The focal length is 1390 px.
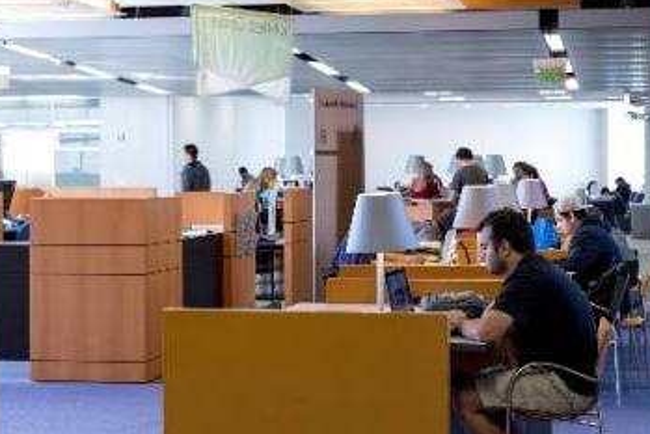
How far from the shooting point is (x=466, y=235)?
10.4 m

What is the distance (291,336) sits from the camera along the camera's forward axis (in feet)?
18.0

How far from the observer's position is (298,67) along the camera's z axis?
855 inches

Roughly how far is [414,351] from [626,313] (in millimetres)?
4528

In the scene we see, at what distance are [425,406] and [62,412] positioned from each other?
11.3 feet

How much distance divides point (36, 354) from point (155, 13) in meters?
8.11

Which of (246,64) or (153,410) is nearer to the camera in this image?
(153,410)

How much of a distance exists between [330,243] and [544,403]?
18.7 feet

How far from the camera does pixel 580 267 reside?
28.7 ft

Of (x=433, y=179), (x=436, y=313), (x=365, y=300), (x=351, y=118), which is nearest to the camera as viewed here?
(x=436, y=313)

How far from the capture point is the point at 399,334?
17.7ft

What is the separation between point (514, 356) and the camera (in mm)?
5788

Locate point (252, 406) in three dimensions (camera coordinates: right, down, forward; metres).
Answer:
(-0.29, 0.75, 5.53)

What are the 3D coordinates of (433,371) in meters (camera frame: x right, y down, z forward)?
(0.42, 0.60, 5.39)

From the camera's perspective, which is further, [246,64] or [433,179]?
[433,179]

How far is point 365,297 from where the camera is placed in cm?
761

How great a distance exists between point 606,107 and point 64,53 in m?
17.7

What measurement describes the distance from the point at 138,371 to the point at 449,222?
3.15 metres

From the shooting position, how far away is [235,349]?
18.2ft

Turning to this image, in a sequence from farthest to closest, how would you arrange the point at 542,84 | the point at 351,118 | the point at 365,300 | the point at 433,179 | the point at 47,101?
the point at 47,101 → the point at 542,84 → the point at 433,179 → the point at 351,118 → the point at 365,300

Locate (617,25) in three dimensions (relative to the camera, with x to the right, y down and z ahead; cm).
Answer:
(335, -220, 1571)

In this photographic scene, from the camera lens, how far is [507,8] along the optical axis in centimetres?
1542

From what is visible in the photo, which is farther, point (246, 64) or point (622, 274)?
point (246, 64)
